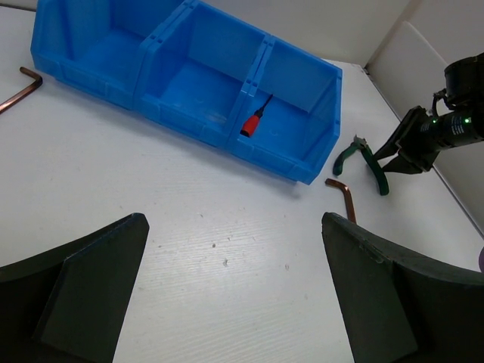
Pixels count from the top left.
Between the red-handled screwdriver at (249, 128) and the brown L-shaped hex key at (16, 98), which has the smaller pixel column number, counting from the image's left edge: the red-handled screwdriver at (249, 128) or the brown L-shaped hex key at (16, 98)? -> the brown L-shaped hex key
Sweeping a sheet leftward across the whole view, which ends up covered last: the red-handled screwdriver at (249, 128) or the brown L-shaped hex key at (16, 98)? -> the brown L-shaped hex key
